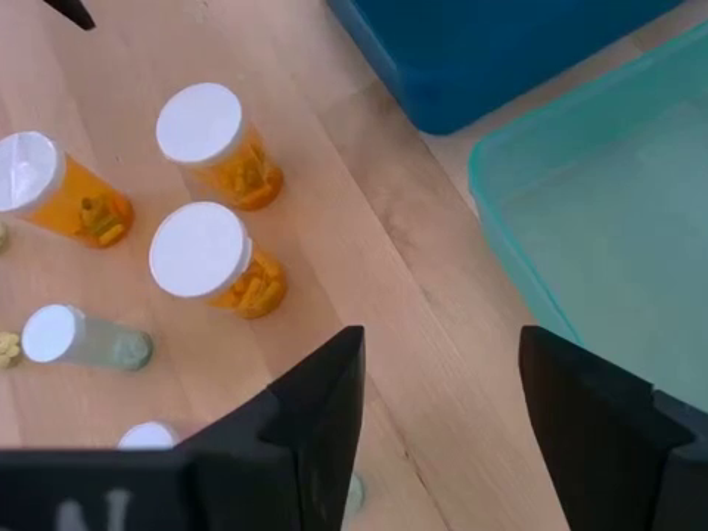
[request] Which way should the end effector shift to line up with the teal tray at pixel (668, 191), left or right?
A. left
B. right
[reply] B
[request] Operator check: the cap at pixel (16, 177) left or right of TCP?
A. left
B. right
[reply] A
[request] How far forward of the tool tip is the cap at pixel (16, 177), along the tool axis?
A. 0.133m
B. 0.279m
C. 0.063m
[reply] A
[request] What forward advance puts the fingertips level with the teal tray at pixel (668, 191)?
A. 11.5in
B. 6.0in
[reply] B
